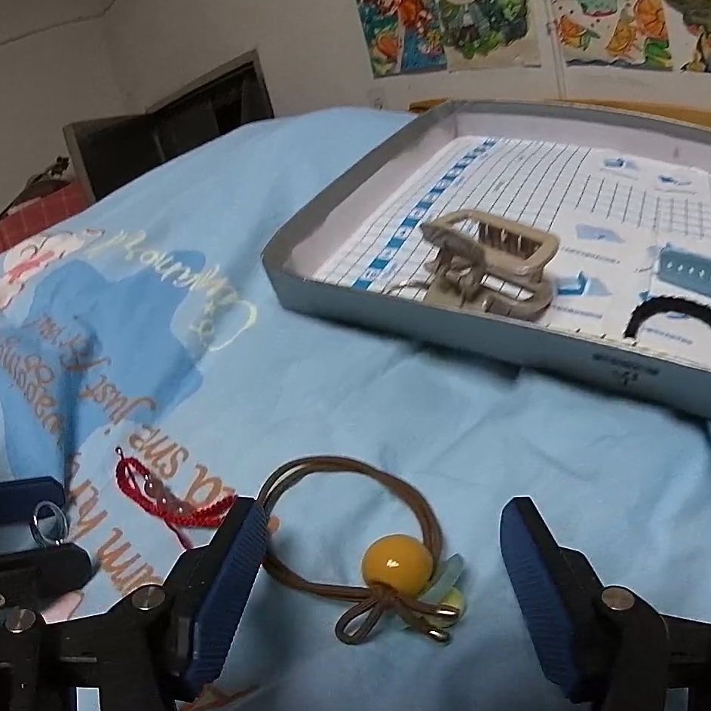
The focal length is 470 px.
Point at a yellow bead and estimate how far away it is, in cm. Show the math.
Pixel: (397, 562)
Endpoints: (364, 554), (432, 571)
Size in the image = sqrt((432 - 364)**2 + (571 - 554)**2) = 70 px
Physical size ~ 1.7 cm
Distance = focal length * physical size / size in the image = 470 * 1.7 / 70 = 11.4 cm
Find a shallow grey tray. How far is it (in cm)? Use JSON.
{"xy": [607, 364], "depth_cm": 14.7}
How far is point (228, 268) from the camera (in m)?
0.271
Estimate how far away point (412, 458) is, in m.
0.158
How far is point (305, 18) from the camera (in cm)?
109.6
